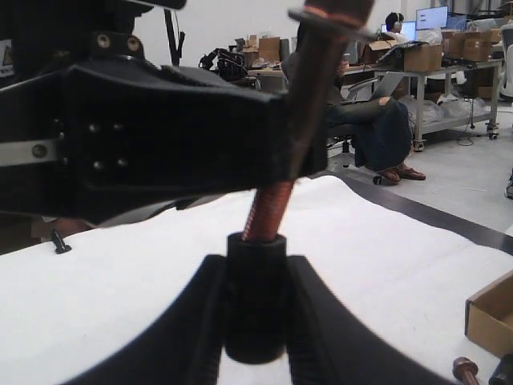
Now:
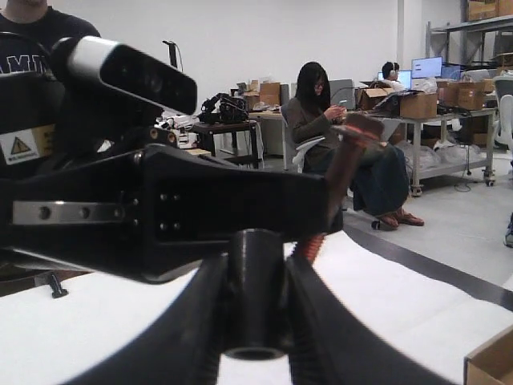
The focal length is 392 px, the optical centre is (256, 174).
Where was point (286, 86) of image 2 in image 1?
[286, 40]
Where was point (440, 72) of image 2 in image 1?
[445, 23]
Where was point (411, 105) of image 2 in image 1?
[415, 57]
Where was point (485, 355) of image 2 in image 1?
[487, 298]
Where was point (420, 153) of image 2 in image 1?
[423, 108]
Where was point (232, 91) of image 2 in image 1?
[231, 47]
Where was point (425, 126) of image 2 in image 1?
[429, 80]
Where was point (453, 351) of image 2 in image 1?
[455, 294]
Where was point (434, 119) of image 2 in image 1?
[438, 72]
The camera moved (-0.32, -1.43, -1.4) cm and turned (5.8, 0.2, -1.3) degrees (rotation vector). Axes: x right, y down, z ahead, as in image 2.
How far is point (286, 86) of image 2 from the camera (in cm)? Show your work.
Match in image 1: (286, 40)
Lens distortion: small
Without the rotation = (286, 40) rotated by (-5.8, -0.2, 1.3) degrees = (286, 84)
Parallax in y = 84 − 86 = -2 px, too small to triangulate
Depth by eye ≈ 509.7 cm
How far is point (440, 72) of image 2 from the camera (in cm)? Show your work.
Match in image 1: (445, 23)
Lens distortion: small
Without the rotation = (445, 23) rotated by (-5.8, -0.2, 1.3) degrees = (440, 71)
Parallax in y = 71 − 72 = -1 px, too small to triangulate
Depth by eye ≈ 582.3 cm
